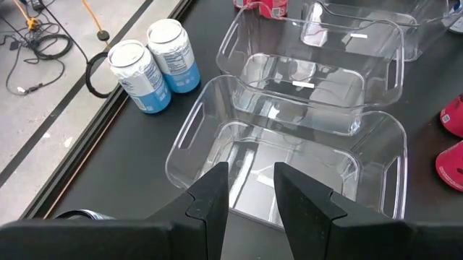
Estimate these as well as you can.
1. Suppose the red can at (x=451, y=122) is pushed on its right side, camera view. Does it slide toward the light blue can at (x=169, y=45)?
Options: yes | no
yes
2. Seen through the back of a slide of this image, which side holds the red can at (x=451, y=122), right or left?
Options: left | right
left
